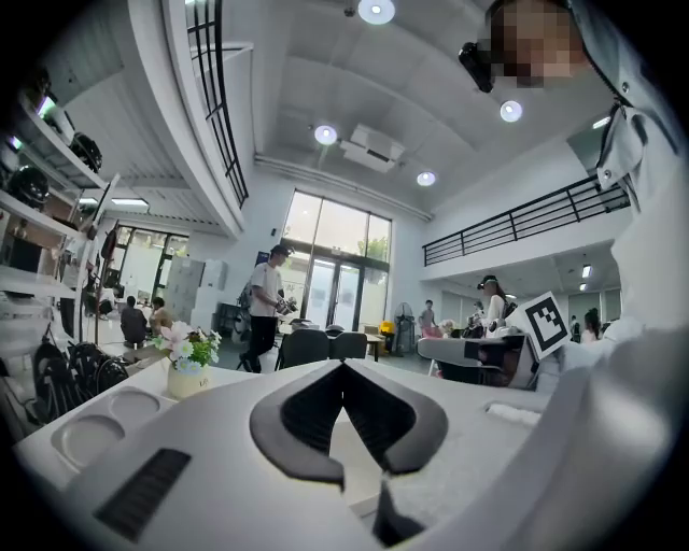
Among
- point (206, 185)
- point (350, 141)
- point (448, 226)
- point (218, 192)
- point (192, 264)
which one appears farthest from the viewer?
point (448, 226)

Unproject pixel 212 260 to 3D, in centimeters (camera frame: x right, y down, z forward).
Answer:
(-300.4, -37.2, 313.0)

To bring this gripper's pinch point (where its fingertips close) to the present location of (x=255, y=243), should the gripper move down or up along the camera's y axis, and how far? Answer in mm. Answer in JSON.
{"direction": "up", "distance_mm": 912}

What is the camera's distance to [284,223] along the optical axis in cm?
423.1

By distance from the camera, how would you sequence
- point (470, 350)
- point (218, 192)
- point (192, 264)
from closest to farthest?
point (470, 350) → point (218, 192) → point (192, 264)

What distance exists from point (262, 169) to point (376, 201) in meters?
3.865

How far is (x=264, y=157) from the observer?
3713 millimetres

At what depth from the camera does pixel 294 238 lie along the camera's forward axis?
4387mm

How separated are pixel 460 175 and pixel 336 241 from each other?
4788 mm

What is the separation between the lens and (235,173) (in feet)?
9.357

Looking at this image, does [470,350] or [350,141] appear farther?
[350,141]

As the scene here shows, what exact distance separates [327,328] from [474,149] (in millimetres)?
6265

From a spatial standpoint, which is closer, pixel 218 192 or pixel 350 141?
pixel 218 192

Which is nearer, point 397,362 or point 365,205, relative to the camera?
point 397,362

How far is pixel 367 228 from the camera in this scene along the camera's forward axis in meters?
5.298

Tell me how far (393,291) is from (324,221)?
3054 millimetres

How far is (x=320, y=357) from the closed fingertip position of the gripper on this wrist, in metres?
1.522

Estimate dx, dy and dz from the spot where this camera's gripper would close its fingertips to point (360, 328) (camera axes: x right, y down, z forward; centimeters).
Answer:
(47.8, 150.1, 463.3)

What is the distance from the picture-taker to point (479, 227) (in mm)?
3735

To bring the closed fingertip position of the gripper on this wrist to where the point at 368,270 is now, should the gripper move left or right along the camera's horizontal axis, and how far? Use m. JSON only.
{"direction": "right", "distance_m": 0.782}

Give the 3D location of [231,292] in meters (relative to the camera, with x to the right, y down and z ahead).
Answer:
(-2.698, 0.363, 3.472)

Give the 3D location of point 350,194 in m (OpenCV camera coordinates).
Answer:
(0.216, -2.766, 5.064)

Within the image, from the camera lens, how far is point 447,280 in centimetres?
552.2

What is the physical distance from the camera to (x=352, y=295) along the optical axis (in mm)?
4844

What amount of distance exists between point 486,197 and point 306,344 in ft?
19.077

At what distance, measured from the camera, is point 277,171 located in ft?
13.641

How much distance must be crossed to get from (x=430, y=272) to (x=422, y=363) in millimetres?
2910
